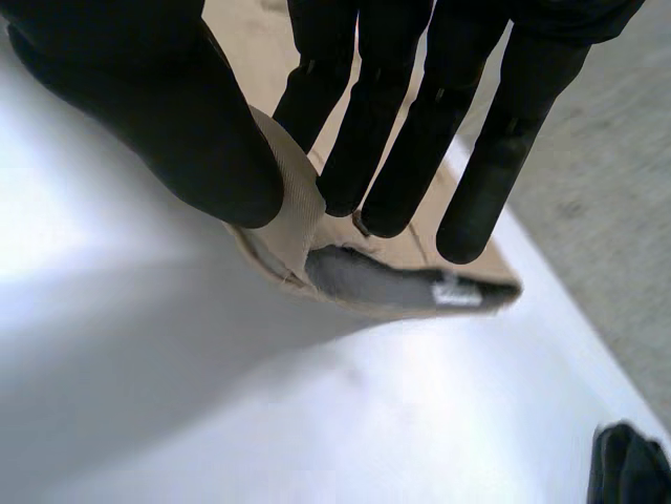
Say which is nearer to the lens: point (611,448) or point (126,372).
point (126,372)
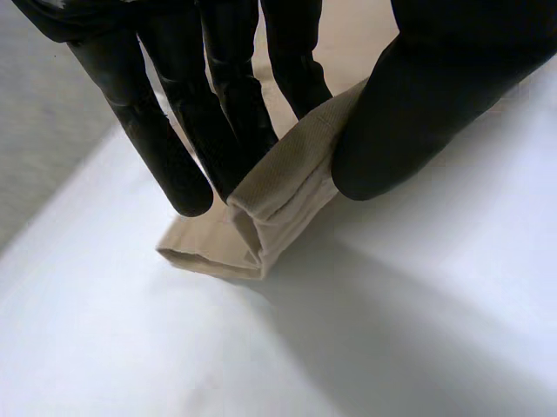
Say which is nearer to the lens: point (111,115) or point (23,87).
point (23,87)
